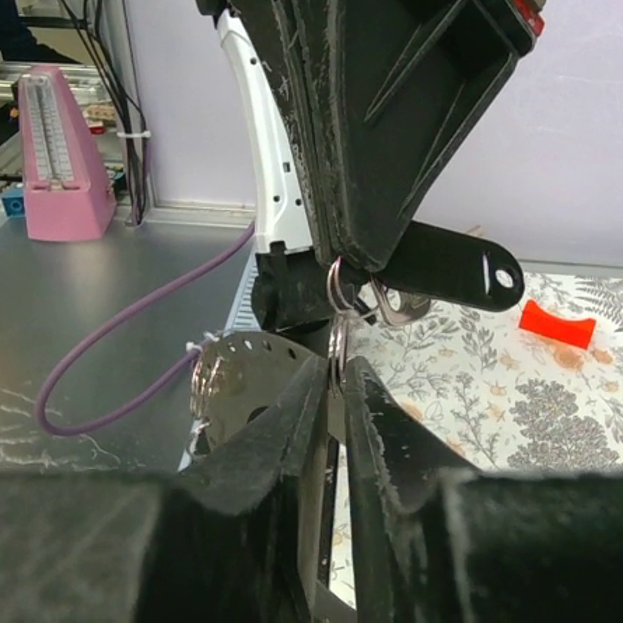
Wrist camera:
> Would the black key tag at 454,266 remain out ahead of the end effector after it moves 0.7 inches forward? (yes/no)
yes
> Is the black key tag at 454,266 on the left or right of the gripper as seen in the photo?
right
